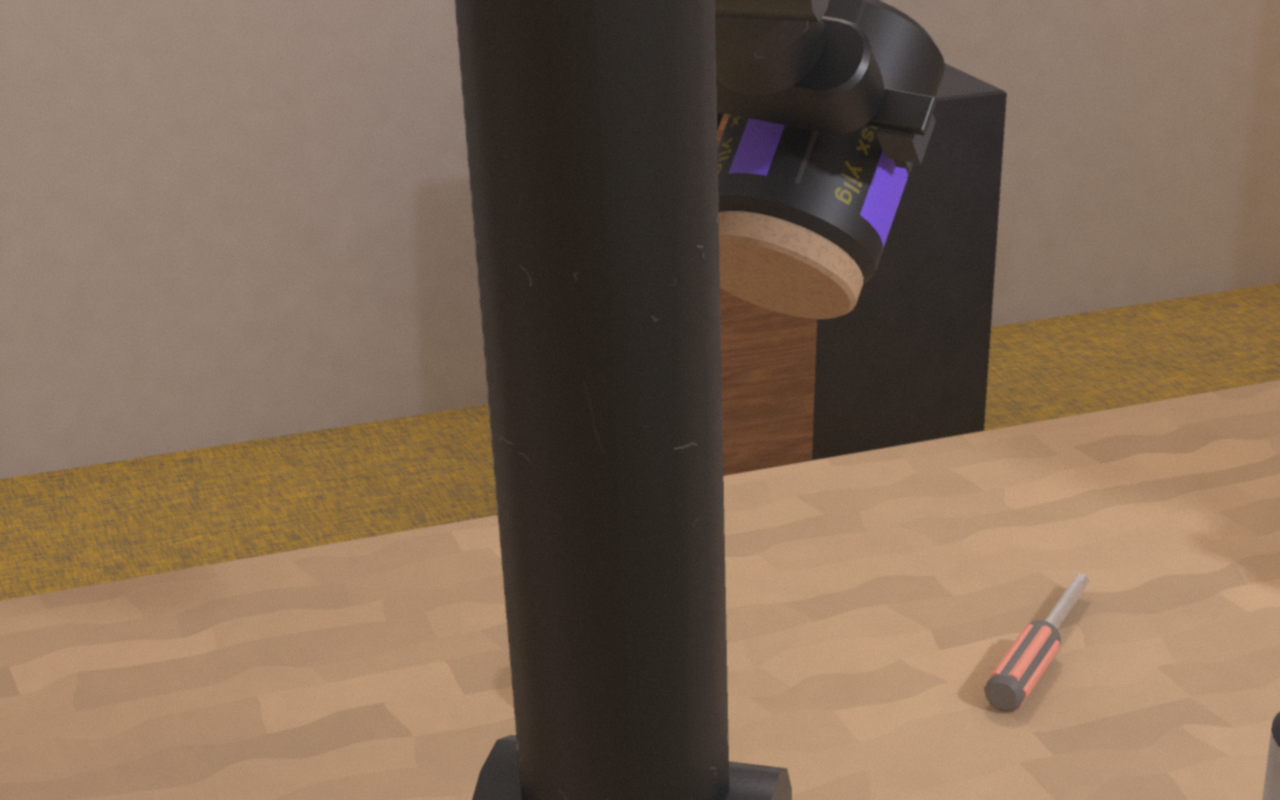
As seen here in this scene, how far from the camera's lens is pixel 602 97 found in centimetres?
60.4

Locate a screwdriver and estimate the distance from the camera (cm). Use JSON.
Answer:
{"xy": [1030, 654], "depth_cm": 129.1}

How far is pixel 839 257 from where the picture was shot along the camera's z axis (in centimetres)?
104.2

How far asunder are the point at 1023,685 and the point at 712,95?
0.704m

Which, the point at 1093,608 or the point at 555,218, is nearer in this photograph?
the point at 555,218

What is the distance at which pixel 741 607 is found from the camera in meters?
1.389

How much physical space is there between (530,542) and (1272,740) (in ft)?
1.610

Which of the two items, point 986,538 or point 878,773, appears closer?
point 878,773

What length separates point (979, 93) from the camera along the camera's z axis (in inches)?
133.24

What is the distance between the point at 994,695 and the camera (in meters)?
1.272

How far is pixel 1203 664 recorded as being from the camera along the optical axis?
1.328 m

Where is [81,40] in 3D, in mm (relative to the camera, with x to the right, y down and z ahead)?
(-845, -544, 3534)

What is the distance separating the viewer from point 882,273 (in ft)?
11.239

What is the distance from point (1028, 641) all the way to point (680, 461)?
26.42 inches

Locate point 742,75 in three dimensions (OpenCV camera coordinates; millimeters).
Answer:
(43, -135, 975)

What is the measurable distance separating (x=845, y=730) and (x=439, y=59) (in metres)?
2.651

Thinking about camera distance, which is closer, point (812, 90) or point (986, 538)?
point (812, 90)

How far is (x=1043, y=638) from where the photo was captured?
1.309 metres
